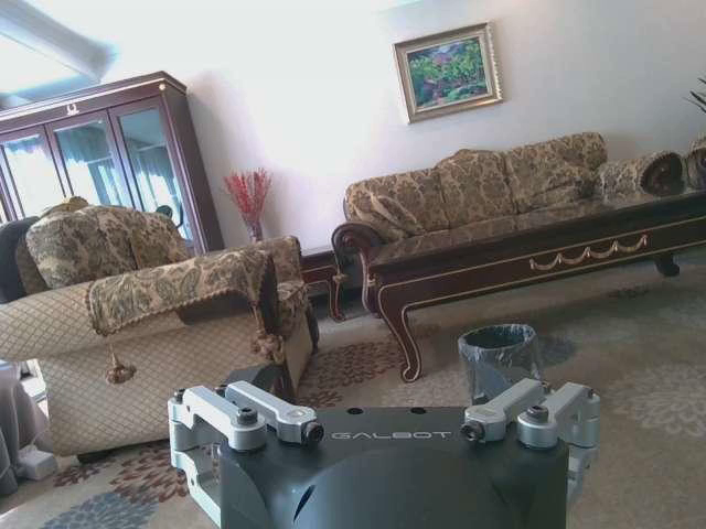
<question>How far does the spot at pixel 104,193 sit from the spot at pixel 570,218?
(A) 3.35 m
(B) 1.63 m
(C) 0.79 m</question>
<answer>(A) 3.35 m</answer>
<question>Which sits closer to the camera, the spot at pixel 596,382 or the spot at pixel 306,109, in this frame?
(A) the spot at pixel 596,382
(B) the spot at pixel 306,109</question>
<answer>(A) the spot at pixel 596,382</answer>
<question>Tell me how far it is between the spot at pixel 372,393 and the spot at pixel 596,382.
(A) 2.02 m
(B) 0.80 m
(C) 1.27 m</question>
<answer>(B) 0.80 m</answer>
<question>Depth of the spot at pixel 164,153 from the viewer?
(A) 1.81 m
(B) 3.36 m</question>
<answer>(B) 3.36 m</answer>
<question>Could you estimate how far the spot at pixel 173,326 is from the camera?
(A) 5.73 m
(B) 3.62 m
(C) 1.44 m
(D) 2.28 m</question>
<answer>(C) 1.44 m</answer>
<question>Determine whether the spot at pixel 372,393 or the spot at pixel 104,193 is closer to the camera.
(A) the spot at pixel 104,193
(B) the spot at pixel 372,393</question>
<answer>(B) the spot at pixel 372,393</answer>
